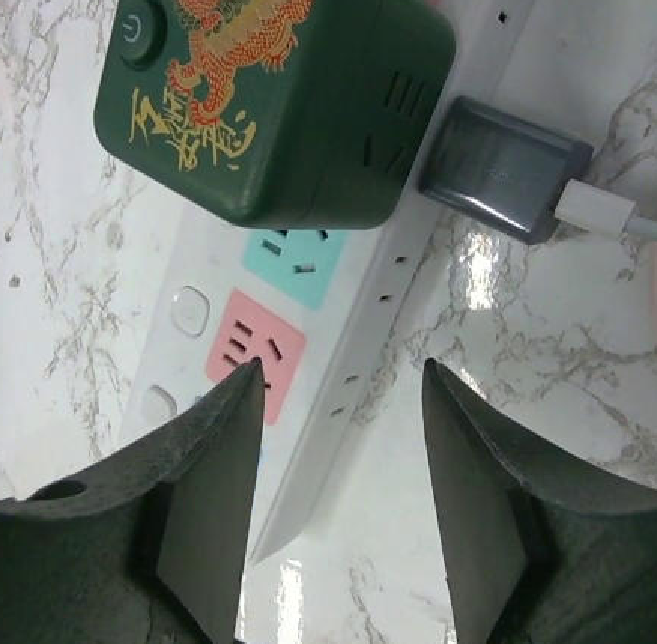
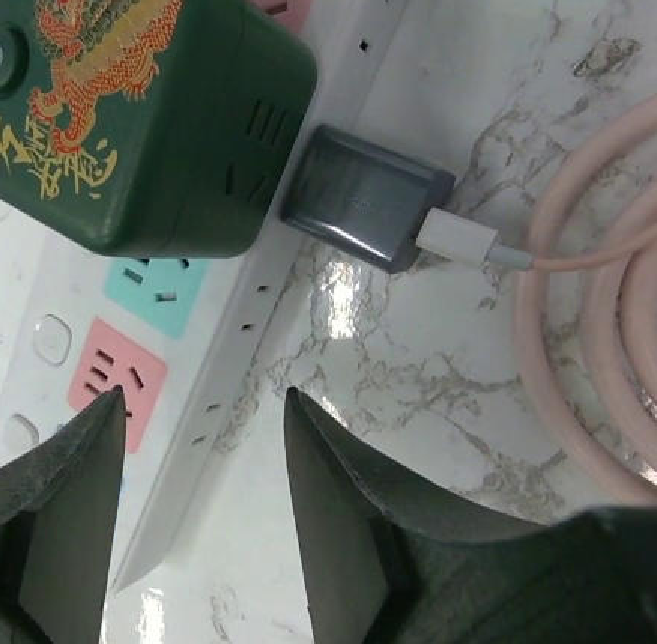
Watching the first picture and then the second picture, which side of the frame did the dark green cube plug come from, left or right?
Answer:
right
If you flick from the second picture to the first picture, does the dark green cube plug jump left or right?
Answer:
right
